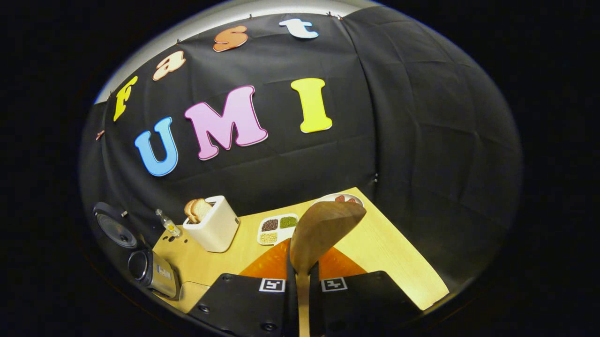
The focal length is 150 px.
depth of the spot at pixel (x=383, y=210)	921 millimeters
the spot at pixel (x=393, y=248)-the spot at pixel (x=224, y=246) closer to camera	The spot at pixel (x=393, y=248)
depth to the spot at pixel (x=259, y=166)	694 millimeters
